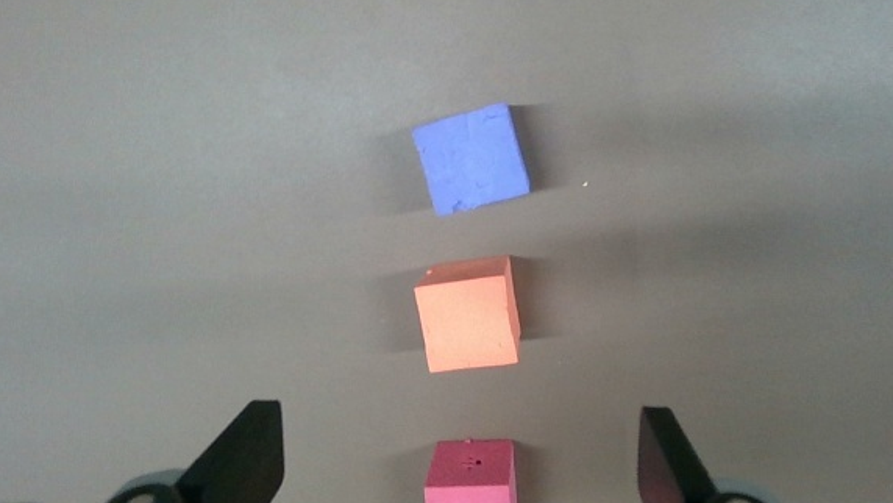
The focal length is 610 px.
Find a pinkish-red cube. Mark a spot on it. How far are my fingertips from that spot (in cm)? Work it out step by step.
Where the fingertips would meet: pixel (461, 440), depth ≈ 16.4 cm
Pinkish-red cube: pixel (472, 474), depth ≈ 43.0 cm
Ahead = object depth - fingertip depth = 43.0 - 16.4 = 26.6 cm
Right of the fingertips ≈ -0.9 cm
Down from the fingertips ≈ 12.5 cm
Straight-line distance = √(ahead² + right² + down²) = √(26.6² + (-0.9)² + 12.5²) = 29.4 cm
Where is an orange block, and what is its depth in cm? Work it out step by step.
Position in the image: (469, 314)
Edge pixels: (420, 321), (516, 308)
Size in pixels = √((516 - 420)² + (321 - 308)²) = 97 px
True size ≈ 6.3 cm
Distance from the camera = focal length × true size / size in pixels = 610 × 6.3 / 97 = 39.6 cm
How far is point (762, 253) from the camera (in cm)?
43.8
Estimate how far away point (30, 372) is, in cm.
48.0
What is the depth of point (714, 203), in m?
0.43
